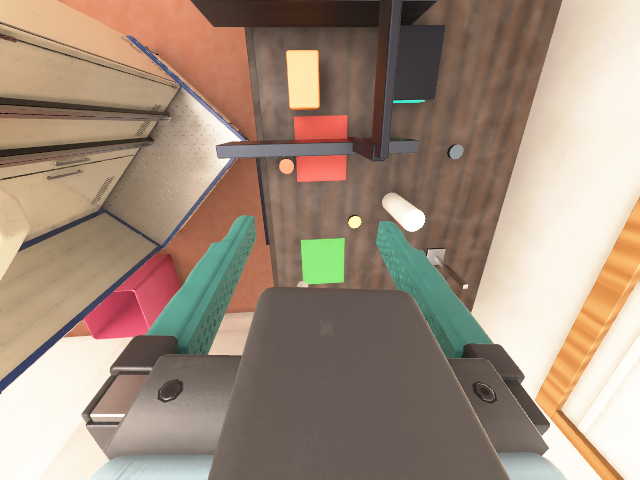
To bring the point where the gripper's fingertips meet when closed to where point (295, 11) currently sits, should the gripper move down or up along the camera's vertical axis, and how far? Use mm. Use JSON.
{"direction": "up", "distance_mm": 313}

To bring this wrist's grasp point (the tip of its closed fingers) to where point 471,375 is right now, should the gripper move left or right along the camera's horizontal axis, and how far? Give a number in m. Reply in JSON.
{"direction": "right", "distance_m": 0.037}

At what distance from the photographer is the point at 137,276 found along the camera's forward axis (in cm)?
132.9

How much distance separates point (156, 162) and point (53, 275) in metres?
0.61

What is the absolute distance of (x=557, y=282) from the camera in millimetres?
639

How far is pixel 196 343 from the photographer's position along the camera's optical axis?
3.11 inches

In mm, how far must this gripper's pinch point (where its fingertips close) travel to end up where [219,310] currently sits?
86

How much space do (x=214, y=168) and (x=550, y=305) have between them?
1.37 meters

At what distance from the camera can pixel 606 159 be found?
52.4 centimetres

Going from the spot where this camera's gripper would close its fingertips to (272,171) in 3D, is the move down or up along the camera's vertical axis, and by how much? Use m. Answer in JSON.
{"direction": "up", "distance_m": 0.130}

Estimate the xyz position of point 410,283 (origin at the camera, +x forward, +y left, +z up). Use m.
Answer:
(0.114, -0.041, -0.020)

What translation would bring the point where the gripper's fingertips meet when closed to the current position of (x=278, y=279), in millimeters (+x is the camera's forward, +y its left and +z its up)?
(441, 98, -102)

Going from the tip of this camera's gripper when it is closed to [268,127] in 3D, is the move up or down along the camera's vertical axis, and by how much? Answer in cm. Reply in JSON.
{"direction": "up", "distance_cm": 20.3}

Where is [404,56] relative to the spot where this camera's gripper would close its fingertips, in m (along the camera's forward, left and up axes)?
(0.229, -0.135, 0.282)

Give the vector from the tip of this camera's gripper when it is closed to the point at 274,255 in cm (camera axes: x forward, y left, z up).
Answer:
(46.1, 11.1, -4.5)

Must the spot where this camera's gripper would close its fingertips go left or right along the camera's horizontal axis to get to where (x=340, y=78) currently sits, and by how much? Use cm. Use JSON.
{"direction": "right", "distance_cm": 3.8}

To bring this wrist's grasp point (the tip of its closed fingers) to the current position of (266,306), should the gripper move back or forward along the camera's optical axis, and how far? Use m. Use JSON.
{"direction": "back", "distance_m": 0.123}

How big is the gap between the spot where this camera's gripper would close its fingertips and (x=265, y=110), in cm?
38.2

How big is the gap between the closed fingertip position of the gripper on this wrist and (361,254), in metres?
0.44

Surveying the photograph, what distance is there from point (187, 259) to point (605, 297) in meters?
1.80
